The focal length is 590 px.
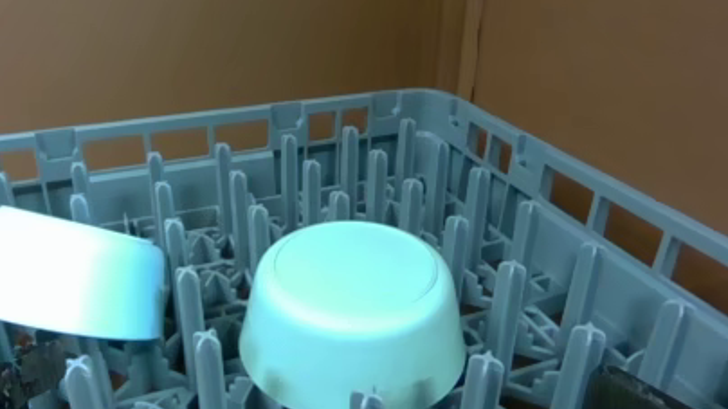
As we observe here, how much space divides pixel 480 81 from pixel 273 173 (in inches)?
10.97

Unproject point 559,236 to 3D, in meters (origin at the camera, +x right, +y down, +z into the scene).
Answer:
(0.134, 0.022, 0.423)

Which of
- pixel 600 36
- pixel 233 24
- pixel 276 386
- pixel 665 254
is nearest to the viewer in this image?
pixel 276 386

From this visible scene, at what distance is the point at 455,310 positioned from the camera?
299 millimetres

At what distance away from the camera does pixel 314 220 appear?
1.544 ft

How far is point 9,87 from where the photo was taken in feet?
1.683

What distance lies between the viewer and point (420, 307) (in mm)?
276

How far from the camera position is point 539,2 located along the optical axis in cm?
54.1

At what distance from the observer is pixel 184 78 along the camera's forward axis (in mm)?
588

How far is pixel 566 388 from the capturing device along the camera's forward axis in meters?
0.294

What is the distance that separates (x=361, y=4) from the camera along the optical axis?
647 millimetres

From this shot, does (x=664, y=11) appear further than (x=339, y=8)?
No

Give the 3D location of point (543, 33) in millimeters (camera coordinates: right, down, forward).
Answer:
(162, -156, 543)

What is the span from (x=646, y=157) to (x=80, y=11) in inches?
19.77

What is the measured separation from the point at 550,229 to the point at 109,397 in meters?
0.310

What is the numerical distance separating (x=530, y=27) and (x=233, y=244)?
34.1cm

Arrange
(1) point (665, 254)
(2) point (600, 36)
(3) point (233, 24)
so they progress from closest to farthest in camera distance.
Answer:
(1) point (665, 254), (2) point (600, 36), (3) point (233, 24)

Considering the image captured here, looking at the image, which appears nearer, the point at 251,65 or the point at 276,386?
the point at 276,386

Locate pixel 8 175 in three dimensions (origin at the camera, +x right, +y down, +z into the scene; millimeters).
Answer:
(-279, -22, 430)

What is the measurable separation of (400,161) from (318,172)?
4.62 inches

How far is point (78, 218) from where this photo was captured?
0.429 meters

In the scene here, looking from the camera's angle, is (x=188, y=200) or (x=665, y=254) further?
(x=188, y=200)

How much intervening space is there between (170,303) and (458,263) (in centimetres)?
19.9
